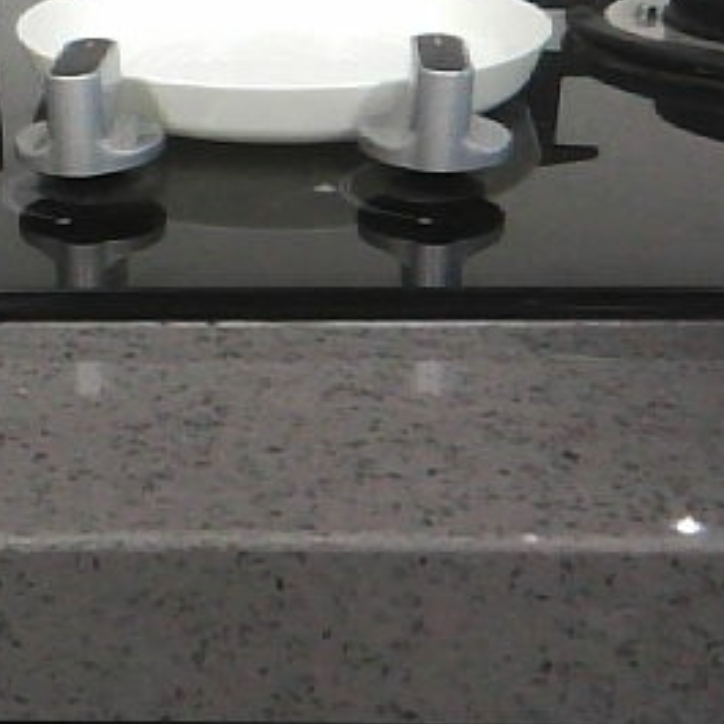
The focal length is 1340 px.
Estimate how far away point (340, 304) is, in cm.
31.0
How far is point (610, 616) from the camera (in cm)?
23.6
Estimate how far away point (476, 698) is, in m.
0.243
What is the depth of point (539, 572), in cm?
23.2
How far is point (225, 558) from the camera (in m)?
0.233
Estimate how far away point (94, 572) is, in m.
0.233
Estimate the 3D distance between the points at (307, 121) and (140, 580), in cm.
19.1
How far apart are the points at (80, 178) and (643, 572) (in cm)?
18.9
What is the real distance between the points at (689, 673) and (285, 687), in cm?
7.2
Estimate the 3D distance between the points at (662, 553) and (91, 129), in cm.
18.2
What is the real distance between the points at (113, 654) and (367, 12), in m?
0.361
